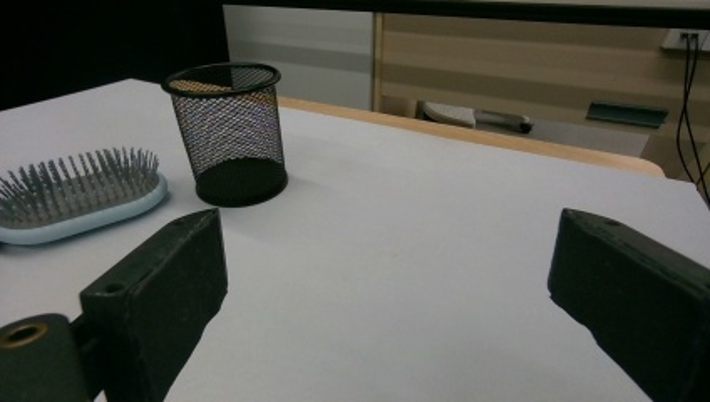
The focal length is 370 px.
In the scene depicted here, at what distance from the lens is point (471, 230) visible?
0.913 feet

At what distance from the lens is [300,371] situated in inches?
7.08

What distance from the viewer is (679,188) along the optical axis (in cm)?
33.4

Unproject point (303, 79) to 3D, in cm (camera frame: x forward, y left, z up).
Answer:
(165.1, 22.7, 55.1)

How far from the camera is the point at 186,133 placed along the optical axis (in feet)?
0.904

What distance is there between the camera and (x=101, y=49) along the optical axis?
1.340 metres

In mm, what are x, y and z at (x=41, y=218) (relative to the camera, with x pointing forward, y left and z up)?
(259, 225, -13)

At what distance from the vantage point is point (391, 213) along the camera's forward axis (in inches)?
11.74

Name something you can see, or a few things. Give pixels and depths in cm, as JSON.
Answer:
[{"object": "brush", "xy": [79, 201], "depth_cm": 27.6}, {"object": "cup", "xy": [226, 133], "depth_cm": 26.9}]

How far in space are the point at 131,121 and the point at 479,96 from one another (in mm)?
1242

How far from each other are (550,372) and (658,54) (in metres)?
1.306

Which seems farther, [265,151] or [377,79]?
[377,79]

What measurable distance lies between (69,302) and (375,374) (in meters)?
0.186

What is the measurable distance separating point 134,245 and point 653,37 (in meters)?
1.399

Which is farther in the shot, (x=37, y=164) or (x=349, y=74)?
(x=349, y=74)

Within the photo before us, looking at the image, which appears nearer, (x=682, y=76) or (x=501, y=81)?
(x=682, y=76)

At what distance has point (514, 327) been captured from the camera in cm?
20.3

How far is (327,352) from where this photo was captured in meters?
0.189
